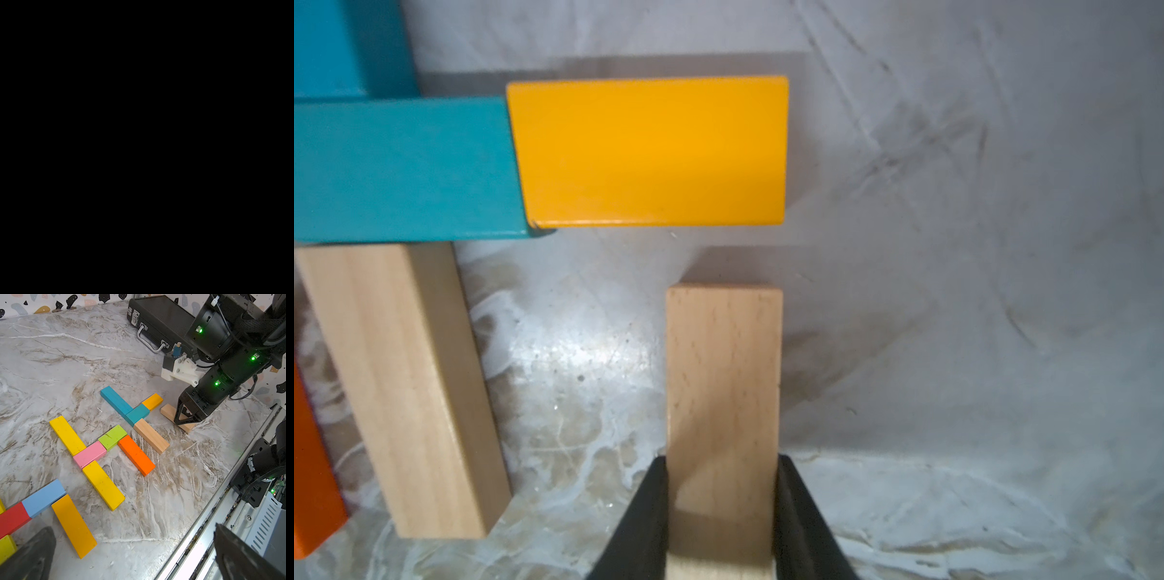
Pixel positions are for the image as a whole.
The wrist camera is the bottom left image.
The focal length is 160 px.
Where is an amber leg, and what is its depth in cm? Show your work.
Location: (73, 525)
Edges: (58, 500), (89, 551)
Size in the image = √((89 - 58)² + (551 - 500)²) = 60 px
Actual size ≈ 8.9 cm
Distance from the camera = focal length · actual size / size in the image = 160 · 8.9 / 60 = 23.7 cm
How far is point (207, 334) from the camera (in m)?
0.23
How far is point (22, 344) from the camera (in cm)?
42.9
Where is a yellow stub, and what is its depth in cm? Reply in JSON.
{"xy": [0, 551], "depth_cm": 21.9}
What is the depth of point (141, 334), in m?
0.58
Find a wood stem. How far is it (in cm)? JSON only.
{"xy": [151, 436], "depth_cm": 36.8}
